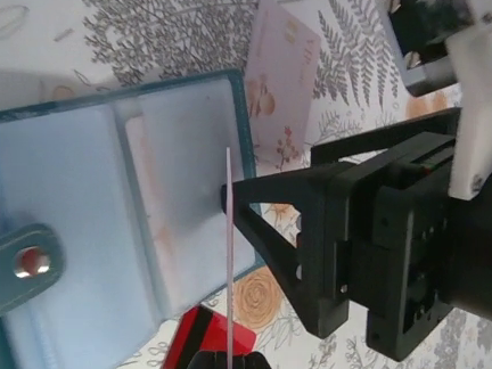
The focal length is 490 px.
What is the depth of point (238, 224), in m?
0.231
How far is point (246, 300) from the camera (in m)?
0.262
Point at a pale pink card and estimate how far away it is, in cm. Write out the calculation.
Position in the image: (285, 41)
Edge pixels: (266, 162), (290, 14)
Span in pixels = √((290 − 266)² + (162 − 14)²) = 150 px
True span ≈ 8.5 cm
Distance from the camera = focal length × true span / span in pixels = 490 × 8.5 / 150 = 27.8 cm
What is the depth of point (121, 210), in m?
0.196
